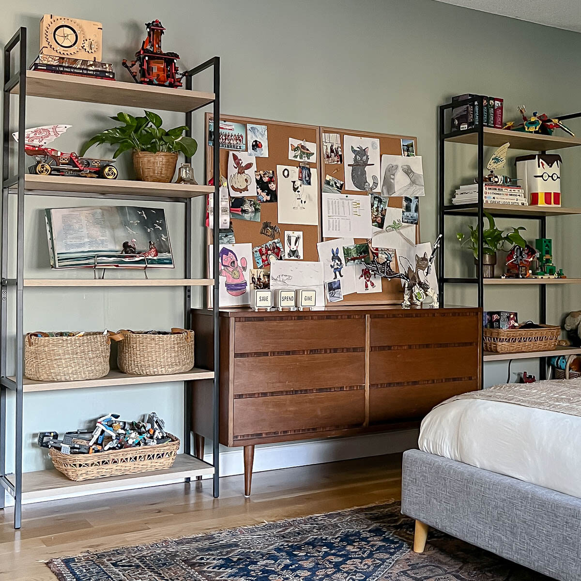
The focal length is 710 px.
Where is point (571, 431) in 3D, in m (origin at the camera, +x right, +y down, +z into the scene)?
(0.81, 0.40, 2.04)

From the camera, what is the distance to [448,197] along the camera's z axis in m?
4.18

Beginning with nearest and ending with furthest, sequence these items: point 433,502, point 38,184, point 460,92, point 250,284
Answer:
point 433,502 < point 38,184 < point 250,284 < point 460,92

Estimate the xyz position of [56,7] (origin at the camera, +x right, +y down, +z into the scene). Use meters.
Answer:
(-1.02, -1.24, 3.11)

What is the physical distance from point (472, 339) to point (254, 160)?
1.46 meters

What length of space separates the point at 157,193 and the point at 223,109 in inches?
22.8

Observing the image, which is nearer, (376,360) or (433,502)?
(433,502)

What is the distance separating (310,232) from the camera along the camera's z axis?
371cm

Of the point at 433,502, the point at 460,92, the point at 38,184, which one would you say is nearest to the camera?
the point at 433,502

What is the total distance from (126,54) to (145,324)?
1252 millimetres

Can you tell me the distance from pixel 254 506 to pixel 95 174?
1.56 meters

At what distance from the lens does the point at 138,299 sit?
3.32 meters

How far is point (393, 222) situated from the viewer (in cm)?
396

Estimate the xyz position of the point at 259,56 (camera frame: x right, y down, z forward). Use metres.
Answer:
(-0.16, -1.18, 3.59)

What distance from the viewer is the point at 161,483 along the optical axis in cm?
335

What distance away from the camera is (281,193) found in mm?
3629

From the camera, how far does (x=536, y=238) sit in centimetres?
449

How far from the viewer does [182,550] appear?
251cm

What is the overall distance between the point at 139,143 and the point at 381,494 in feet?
6.29

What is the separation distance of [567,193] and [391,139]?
1.41m

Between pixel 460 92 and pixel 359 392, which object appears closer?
pixel 359 392

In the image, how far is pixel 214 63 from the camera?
10.2 feet

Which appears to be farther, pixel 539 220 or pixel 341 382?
pixel 539 220
